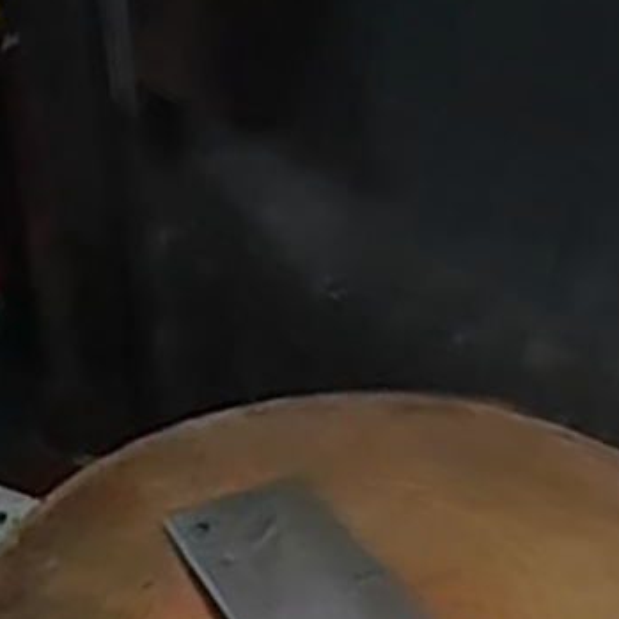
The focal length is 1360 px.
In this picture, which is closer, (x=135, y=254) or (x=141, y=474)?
(x=141, y=474)

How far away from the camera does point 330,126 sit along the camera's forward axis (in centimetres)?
181.7

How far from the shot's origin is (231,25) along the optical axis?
69.80 inches

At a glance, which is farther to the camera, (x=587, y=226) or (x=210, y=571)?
(x=587, y=226)

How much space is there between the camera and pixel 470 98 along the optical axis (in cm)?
173.3

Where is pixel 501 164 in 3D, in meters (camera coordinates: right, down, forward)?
(0.242, -0.186, 1.761)

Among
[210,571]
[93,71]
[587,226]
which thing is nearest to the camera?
[210,571]

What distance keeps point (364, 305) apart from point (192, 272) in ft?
1.12

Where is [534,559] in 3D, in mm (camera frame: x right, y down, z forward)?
(119, 133, 748)

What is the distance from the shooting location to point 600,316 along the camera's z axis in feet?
5.87

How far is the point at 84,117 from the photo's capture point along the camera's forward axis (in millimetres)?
2096

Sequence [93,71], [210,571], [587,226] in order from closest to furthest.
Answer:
[210,571] → [587,226] → [93,71]

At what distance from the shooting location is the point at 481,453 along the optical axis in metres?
0.81

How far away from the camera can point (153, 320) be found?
214.5cm

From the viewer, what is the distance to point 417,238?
1856mm

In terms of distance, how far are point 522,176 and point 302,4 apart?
0.35 meters

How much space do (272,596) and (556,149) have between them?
112.3cm

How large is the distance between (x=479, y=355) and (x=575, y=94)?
1.279 ft

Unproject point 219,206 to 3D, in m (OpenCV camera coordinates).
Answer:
(-0.142, -0.161, 2.118)

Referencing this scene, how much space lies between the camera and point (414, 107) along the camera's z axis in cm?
176.5

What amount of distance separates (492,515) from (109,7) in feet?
4.14

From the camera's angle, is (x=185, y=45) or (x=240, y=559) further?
(x=185, y=45)

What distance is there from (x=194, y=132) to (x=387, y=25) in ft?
1.22
